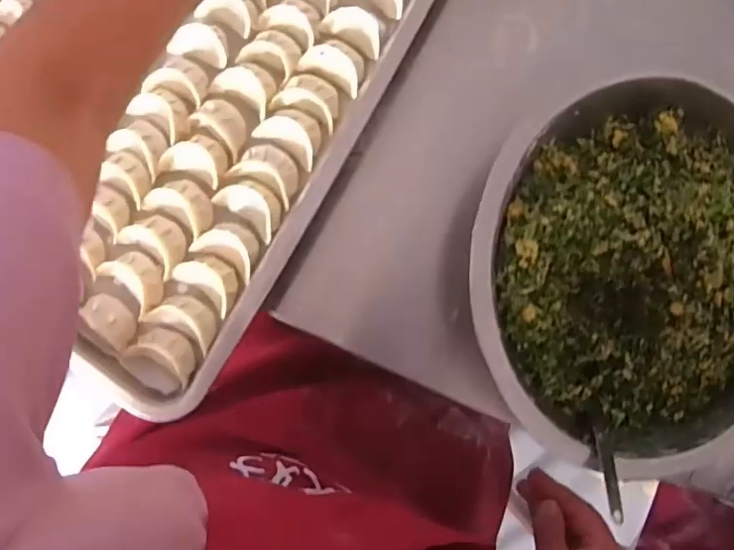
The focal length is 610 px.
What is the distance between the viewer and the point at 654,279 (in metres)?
0.400

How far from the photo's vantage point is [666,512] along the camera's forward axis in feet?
1.941

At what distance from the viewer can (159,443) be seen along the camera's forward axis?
45.4 cm

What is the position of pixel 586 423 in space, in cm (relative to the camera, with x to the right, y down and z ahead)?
(15.9, 11.3, 41.6)

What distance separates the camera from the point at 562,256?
0.414 meters

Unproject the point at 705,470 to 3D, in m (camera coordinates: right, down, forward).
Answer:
(0.306, 0.192, 0.474)

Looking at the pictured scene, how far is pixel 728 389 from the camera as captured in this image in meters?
0.410

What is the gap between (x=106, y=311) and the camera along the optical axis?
0.433 metres

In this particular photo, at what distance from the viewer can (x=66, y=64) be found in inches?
8.07

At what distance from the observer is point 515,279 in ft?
1.307

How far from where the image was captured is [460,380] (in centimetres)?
46.7
